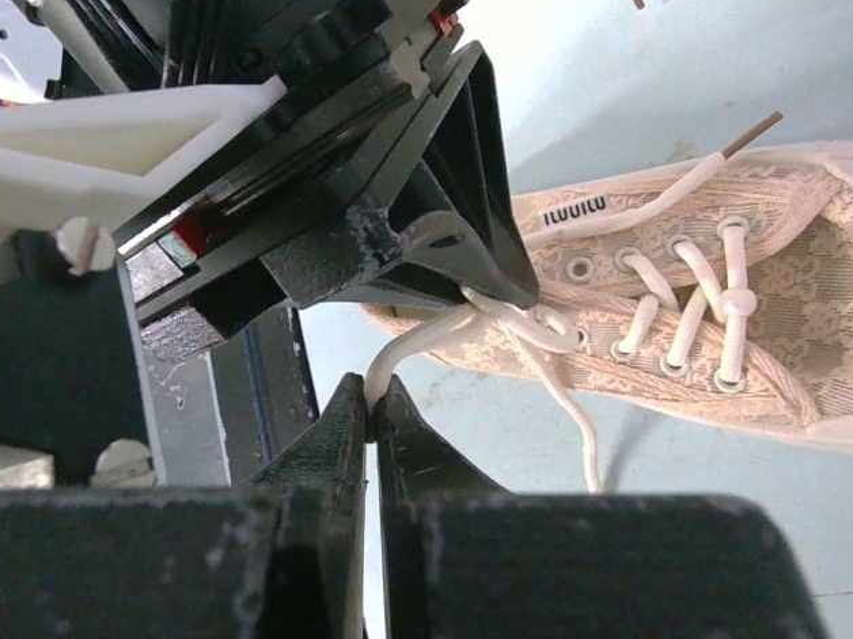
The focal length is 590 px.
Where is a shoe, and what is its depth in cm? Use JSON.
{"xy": [747, 289], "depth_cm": 17.1}
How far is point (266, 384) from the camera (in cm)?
45.0
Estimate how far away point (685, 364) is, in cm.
18.8
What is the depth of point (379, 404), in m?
0.12
